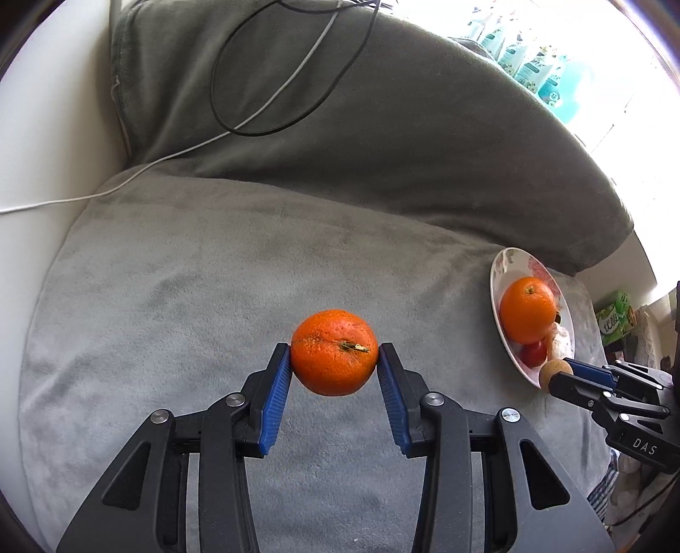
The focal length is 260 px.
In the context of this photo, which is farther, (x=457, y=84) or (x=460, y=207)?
(x=460, y=207)

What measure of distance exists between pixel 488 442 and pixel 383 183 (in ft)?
0.894

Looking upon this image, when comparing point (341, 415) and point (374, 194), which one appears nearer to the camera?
point (341, 415)

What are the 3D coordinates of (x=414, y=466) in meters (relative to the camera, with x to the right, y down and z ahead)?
(0.060, 0.138, 0.155)

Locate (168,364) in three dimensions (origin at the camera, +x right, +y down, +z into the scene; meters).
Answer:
(-0.114, 0.056, 0.148)

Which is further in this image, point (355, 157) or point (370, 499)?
point (355, 157)

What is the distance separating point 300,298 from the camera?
0.199 m

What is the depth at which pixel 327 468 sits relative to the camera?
0.472 feet

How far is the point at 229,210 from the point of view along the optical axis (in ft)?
0.714

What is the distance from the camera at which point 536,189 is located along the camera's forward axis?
0.244 metres

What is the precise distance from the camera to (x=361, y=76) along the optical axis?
172mm

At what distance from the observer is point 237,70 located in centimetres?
16.4

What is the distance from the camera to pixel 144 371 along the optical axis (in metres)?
0.139

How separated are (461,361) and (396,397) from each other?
0.528 feet

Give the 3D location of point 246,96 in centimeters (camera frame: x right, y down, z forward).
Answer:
(-8.4, -17.6, 19.2)

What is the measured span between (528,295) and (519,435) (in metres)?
0.184

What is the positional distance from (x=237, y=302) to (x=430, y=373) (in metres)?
0.163

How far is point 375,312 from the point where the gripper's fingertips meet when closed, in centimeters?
8.7

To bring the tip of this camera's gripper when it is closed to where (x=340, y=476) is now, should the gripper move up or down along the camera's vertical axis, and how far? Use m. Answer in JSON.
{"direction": "down", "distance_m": 0.096}

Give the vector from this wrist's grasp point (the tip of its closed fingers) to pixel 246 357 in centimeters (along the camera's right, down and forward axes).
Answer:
(-6.1, 1.6, 3.8)

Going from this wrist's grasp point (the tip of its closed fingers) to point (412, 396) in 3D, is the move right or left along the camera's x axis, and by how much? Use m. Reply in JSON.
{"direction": "right", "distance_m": 0.026}

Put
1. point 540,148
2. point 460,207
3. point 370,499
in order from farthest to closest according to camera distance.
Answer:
point 460,207, point 540,148, point 370,499

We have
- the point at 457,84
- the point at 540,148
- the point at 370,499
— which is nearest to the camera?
the point at 370,499

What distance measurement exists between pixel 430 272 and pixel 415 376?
0.565 ft

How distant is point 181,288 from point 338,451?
16.4 cm

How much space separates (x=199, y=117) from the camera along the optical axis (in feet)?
0.661

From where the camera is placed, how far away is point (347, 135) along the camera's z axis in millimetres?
223
